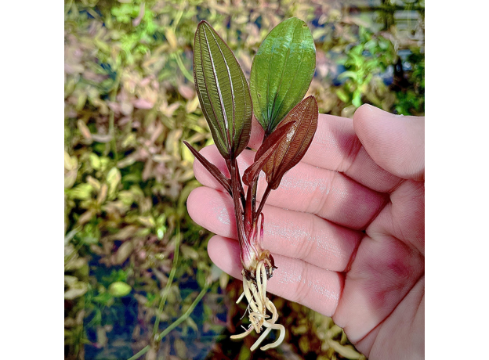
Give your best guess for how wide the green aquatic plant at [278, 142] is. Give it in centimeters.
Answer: Something like 4.9 centimeters.
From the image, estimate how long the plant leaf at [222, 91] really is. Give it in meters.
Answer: Best guess, 0.054 meters.
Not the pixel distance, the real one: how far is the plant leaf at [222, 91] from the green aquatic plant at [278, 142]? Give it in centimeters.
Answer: 3.1 centimeters or so.
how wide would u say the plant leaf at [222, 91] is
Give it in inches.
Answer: Somewhere near 0.8 inches.
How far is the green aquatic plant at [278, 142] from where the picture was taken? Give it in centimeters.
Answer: 16.9 centimeters or so.
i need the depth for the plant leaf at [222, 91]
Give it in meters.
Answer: Roughly 0.177 meters.
